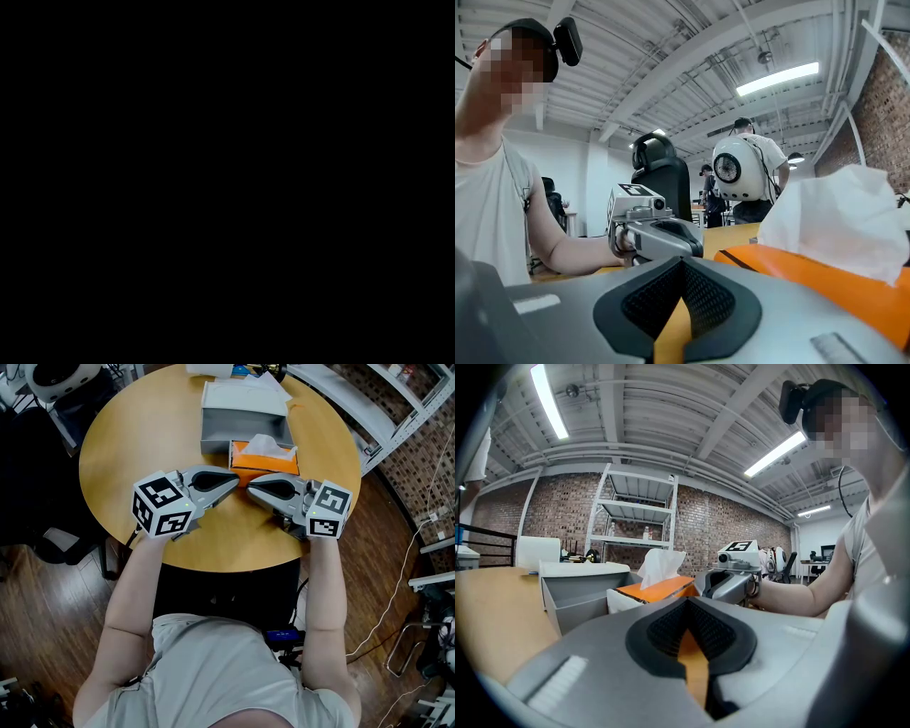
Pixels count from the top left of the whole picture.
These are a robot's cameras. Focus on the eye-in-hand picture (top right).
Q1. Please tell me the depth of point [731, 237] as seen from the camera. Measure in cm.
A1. 47.6 cm

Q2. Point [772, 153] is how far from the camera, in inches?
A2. 32.1 in

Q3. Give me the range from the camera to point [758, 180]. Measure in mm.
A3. 789 mm

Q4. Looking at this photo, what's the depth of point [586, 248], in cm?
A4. 26.3 cm

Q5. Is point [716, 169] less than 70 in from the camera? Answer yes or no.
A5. yes

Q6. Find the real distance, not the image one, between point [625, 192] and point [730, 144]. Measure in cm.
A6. 80.1 cm

